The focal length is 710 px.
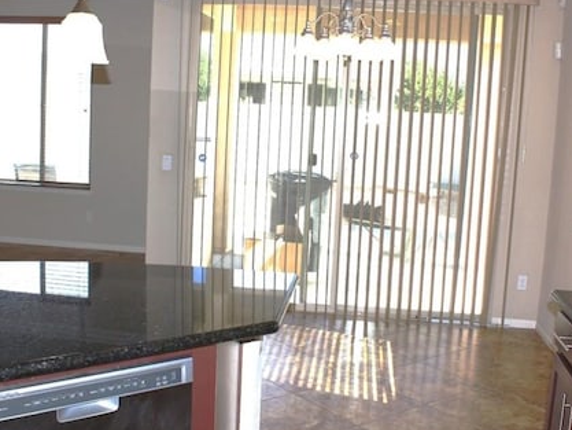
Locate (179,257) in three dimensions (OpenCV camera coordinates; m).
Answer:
(-0.85, 0.34, 5.66)

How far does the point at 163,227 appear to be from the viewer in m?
5.68

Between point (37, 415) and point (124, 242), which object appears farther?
point (124, 242)

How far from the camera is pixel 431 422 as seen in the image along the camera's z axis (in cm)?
358

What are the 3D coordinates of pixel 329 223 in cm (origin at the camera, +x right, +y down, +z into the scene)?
(34, 6, 549)

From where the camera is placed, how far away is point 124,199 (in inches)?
300

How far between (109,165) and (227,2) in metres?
2.89

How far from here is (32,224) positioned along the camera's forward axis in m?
7.90

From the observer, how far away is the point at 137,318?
6.55ft

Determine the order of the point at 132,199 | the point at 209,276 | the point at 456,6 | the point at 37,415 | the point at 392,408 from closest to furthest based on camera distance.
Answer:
the point at 37,415, the point at 209,276, the point at 392,408, the point at 456,6, the point at 132,199

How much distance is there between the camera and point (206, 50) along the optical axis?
17.7 feet

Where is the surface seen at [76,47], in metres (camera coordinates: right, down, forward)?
(-0.70, -0.56, 2.38)

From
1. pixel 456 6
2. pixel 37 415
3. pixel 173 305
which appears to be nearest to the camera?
pixel 37 415

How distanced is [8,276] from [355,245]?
11.1 ft

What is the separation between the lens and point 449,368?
4.38 meters

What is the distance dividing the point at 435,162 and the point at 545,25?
1230 mm

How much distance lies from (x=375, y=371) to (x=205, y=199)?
2035 mm

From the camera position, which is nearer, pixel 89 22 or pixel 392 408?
pixel 89 22

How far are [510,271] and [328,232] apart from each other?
1.39 m

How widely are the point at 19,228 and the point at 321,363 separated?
15.8 ft

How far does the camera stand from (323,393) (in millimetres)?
3898

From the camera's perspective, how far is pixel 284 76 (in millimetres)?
5338

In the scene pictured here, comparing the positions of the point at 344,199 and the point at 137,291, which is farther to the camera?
the point at 344,199
